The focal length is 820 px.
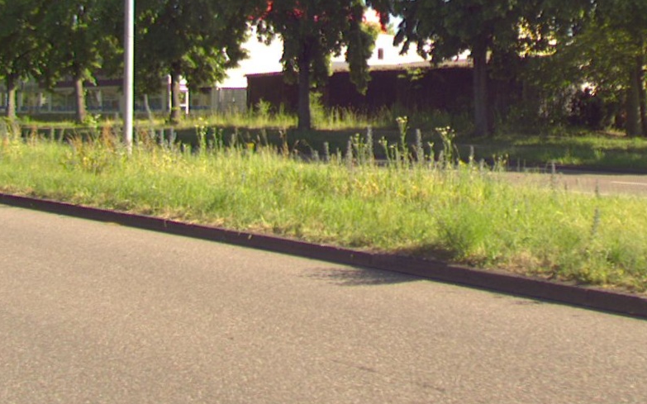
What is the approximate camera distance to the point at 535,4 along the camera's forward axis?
2668cm

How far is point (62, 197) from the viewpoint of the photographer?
11.4 metres

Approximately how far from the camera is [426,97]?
144ft

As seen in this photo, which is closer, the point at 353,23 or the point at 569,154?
the point at 569,154

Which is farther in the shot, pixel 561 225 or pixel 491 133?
pixel 491 133

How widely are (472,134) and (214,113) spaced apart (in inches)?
983

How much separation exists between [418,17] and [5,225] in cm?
2582

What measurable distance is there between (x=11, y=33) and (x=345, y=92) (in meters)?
20.7

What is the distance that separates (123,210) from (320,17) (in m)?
25.2

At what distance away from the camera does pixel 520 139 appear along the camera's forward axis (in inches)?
1357

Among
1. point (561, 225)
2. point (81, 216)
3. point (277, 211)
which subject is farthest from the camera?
point (81, 216)

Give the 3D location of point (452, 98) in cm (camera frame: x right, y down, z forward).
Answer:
(676, -522, 4264)

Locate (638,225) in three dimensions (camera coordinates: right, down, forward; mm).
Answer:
(3154, 222, 8198)

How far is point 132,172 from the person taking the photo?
42.6 feet

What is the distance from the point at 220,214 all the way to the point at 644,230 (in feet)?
14.6

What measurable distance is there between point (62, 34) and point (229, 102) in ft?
38.9

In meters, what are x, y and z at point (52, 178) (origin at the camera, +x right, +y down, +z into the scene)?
(-4.35, -0.40, 13.62)

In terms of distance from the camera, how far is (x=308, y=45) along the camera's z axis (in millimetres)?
37588

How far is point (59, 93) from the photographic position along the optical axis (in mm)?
71298

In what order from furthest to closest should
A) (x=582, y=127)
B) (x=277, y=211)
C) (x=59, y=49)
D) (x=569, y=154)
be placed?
1. (x=59, y=49)
2. (x=582, y=127)
3. (x=569, y=154)
4. (x=277, y=211)

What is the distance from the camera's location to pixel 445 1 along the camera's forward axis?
28.0m

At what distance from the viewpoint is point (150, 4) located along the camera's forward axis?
139 ft

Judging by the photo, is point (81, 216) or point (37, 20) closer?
point (81, 216)
